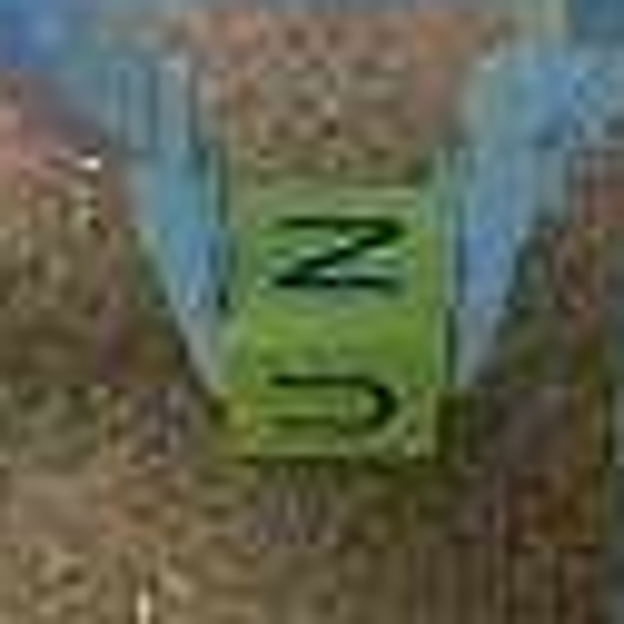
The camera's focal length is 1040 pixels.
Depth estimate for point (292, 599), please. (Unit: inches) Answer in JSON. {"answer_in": 6.9}
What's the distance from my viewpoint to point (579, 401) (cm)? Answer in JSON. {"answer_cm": 19.2}
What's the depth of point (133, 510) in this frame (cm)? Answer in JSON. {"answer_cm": 18.5}
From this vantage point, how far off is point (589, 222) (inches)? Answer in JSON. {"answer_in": 8.4}
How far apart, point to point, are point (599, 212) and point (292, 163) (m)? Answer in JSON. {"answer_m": 0.066}
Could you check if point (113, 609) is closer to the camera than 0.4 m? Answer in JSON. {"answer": true}
